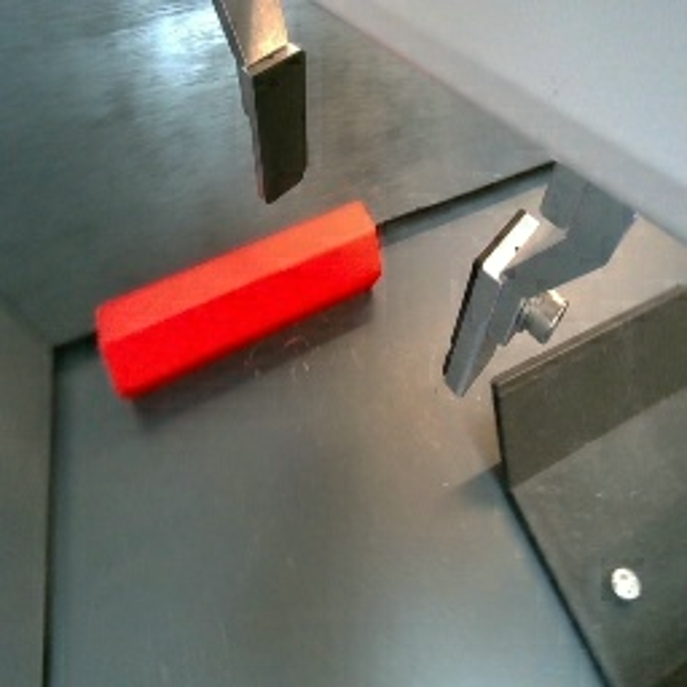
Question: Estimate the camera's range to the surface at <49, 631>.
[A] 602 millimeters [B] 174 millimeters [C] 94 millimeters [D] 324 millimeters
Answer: [B]

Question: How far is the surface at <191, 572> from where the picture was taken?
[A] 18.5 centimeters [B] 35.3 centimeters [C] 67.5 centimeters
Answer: [A]

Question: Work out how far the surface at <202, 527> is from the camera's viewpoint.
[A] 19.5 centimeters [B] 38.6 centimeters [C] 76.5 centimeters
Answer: [A]

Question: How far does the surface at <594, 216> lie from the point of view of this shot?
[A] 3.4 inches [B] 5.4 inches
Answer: [A]

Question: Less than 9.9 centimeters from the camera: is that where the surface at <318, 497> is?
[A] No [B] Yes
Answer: [A]

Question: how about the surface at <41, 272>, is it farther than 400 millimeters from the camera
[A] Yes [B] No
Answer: [B]

